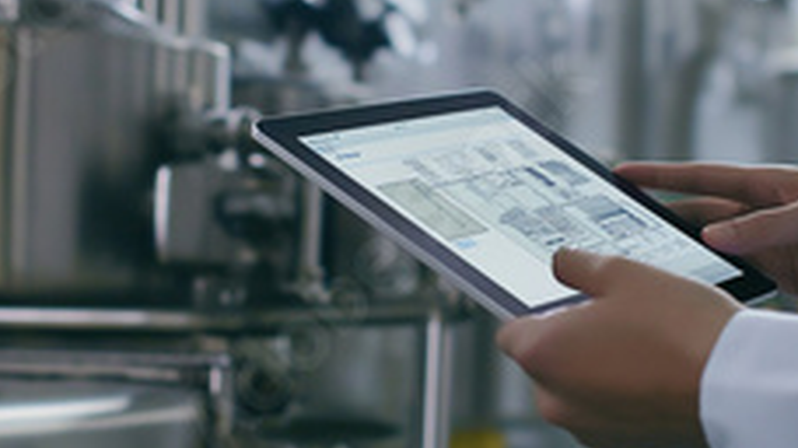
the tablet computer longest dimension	9in
